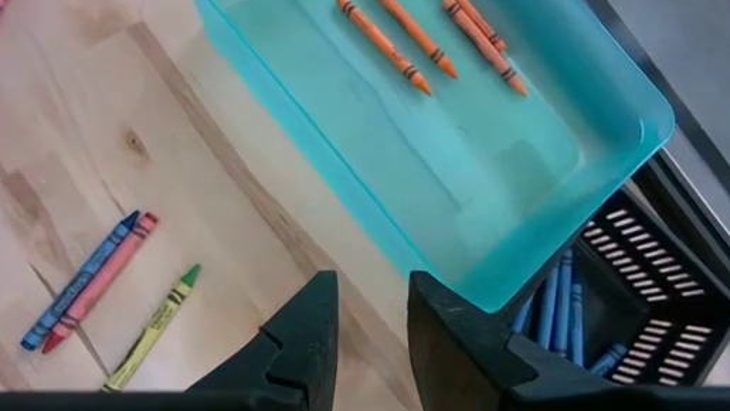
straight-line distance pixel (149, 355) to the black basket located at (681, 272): 32.1 centimeters
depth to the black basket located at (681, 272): 29.3 centimeters
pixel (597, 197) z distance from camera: 27.2 centimeters
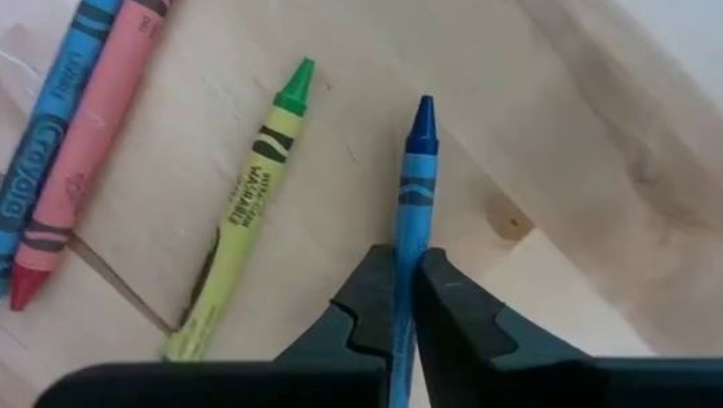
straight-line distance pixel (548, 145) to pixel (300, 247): 6.9 centimeters
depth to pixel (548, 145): 11.2 centimeters
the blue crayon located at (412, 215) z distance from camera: 10.1 centimeters
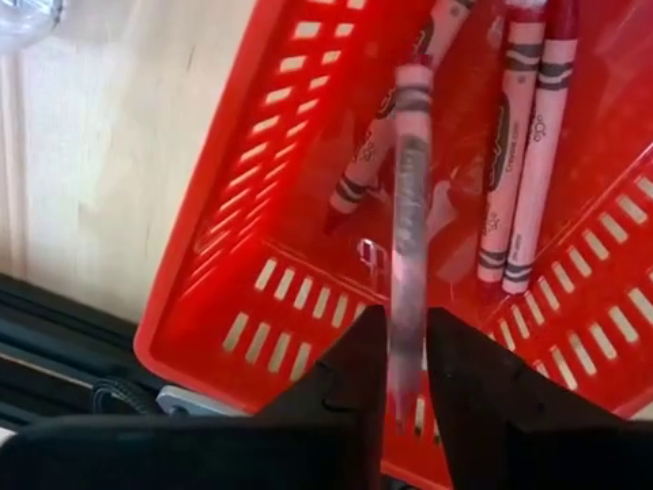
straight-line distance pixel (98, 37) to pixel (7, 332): 11.9 centimeters
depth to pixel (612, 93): 11.2 centimeters
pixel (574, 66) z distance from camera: 11.1 centimeters
